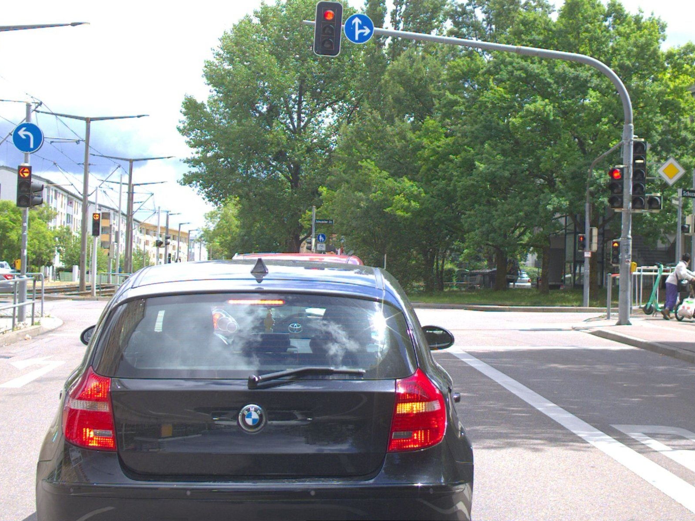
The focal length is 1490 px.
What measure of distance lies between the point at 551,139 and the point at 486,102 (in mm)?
12390

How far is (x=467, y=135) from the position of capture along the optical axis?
2671 inches

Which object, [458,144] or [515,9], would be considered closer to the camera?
[458,144]

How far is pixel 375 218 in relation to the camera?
2728 inches

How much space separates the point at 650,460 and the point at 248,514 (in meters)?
6.10

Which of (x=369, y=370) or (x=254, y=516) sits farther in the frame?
(x=369, y=370)

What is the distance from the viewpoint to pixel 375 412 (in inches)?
212

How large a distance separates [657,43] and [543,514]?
49.6m

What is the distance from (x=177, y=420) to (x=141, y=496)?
296mm

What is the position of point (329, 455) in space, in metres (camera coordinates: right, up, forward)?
(-0.07, -0.70, 5.34)

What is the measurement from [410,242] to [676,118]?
16472 mm

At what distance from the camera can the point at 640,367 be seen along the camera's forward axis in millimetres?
19642

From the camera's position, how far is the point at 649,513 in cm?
857

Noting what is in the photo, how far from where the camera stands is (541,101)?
60.3 m

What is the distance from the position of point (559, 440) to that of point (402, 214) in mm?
55337

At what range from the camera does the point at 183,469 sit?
5.29m

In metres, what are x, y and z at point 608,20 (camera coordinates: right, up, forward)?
(10.32, 9.41, 58.82)

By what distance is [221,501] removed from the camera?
5267 mm

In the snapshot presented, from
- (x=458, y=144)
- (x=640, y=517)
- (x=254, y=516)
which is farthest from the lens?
(x=458, y=144)

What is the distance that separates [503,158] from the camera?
56.4m

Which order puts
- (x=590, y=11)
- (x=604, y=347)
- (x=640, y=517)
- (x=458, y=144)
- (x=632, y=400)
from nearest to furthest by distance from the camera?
(x=640, y=517), (x=632, y=400), (x=604, y=347), (x=590, y=11), (x=458, y=144)

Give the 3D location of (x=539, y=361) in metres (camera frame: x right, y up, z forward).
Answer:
(2.65, -1.38, 20.62)
